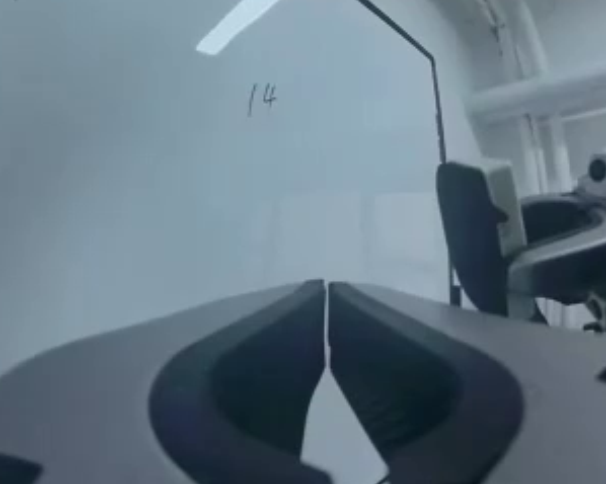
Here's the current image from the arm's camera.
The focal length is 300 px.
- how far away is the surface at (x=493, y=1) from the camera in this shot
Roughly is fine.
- Somewhere near 141 cm.
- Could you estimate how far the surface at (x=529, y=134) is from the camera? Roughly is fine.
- 167 cm, roughly.
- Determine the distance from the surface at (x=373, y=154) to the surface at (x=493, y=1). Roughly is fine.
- Roughly 209 cm.
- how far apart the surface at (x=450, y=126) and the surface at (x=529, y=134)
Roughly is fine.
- Roughly 73 cm in a straight line.
